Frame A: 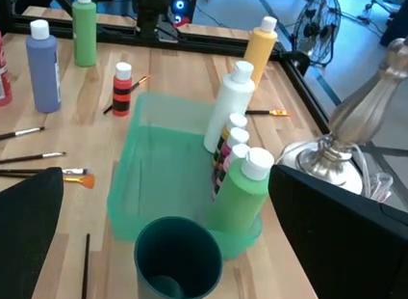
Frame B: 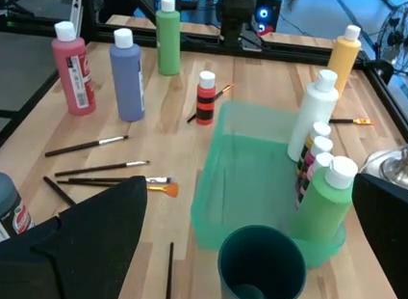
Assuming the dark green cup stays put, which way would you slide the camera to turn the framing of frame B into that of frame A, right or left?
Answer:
Right.
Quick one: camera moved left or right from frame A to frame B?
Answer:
Left.
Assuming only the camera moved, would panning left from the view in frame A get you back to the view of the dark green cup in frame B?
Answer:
Yes.
